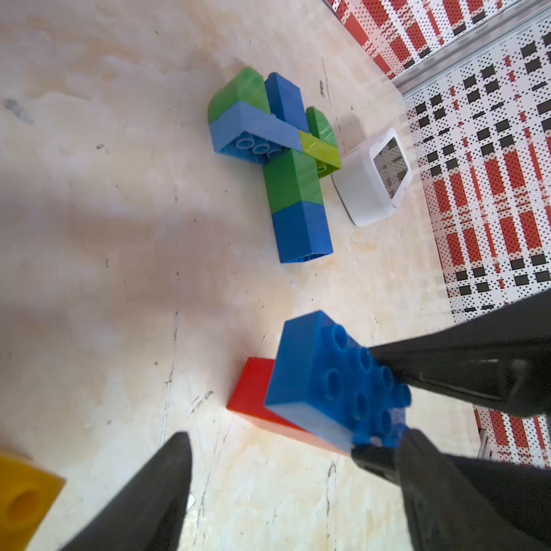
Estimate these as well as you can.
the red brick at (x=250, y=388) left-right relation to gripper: left
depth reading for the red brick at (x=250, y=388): 7.2 inches
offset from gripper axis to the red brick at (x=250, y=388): 1.0 inches to the left and 2.1 inches down
